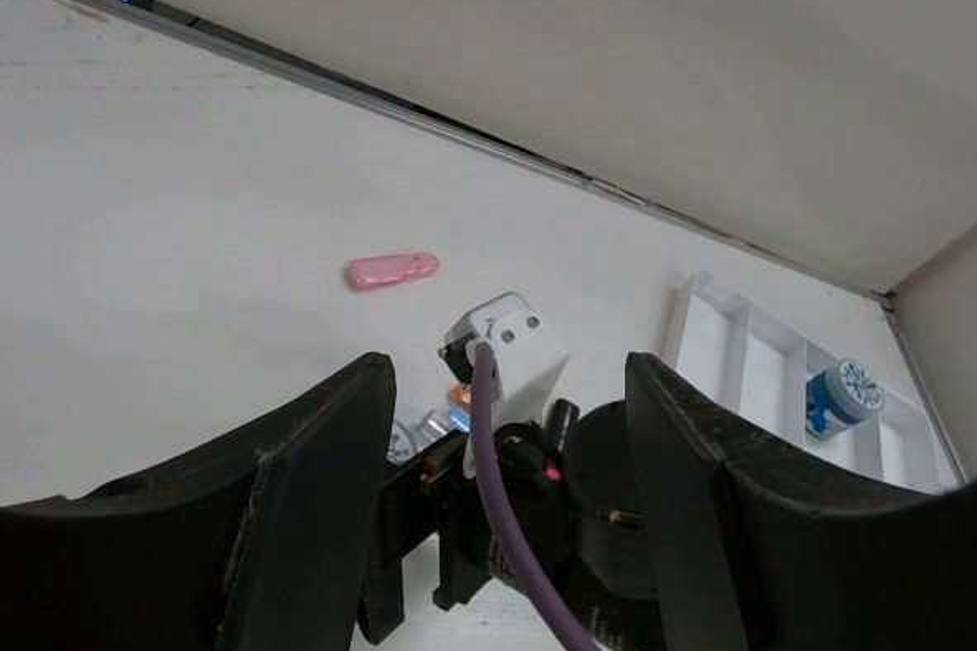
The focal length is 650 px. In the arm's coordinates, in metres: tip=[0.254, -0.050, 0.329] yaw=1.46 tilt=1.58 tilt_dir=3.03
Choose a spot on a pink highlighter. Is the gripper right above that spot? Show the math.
Pink highlighter: pixel (376, 271)
Spot straight below the gripper: (274, 642)
Gap right in the image ~ 0.014 m
Gap up in the image ~ 0.282 m
Image right, in the arm's axes = (cos(yaw), sin(yaw)) = (cos(1.46), sin(1.46)) = (0.111, 0.994)
Image up, in the arm's axes = (-sin(yaw), cos(yaw)) = (-0.994, 0.111)
Move = gap right * image right + gap up * image up = 0.014 * (0.111, 0.994) + 0.282 * (-0.994, 0.111) = (-0.279, 0.045) m
New position = tip + move = (0.254, -0.050) + (-0.279, 0.045) = (-0.025, -0.005) m
Length of the move = sqrt((-0.279)**2 + 0.045**2) = 0.283 m
Lined up (within 0.02 m)? 0.283 >= 0.02, so no
